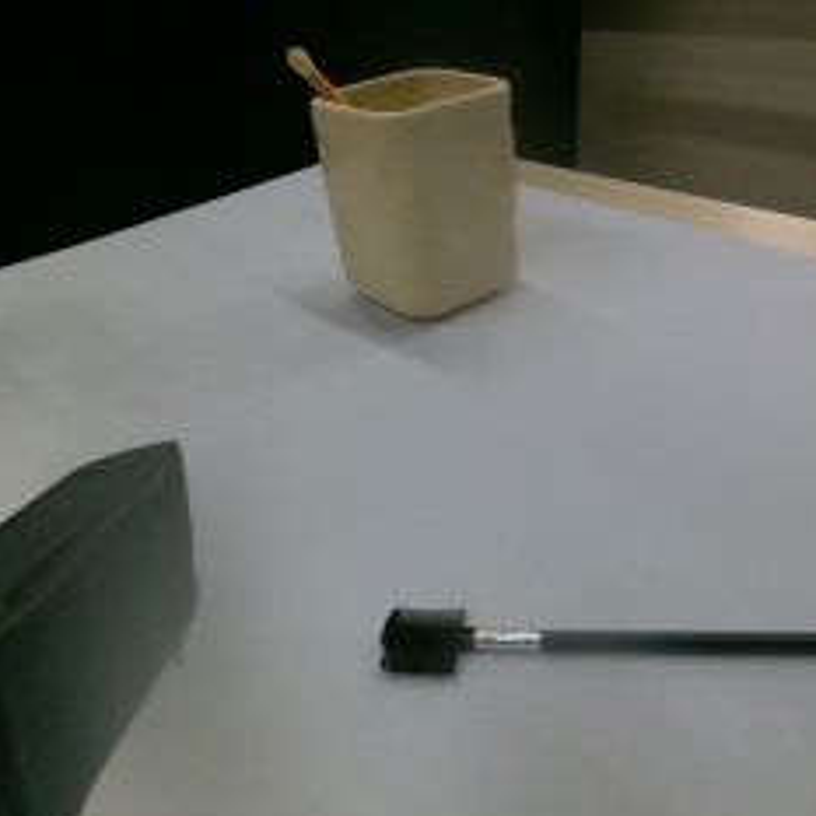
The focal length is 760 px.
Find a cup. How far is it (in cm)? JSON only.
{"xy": [418, 141], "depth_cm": 35.2}
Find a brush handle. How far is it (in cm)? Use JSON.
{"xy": [558, 639], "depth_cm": 22.7}
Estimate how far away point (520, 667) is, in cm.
22.4
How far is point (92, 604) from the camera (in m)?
0.070
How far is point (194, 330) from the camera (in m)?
0.428
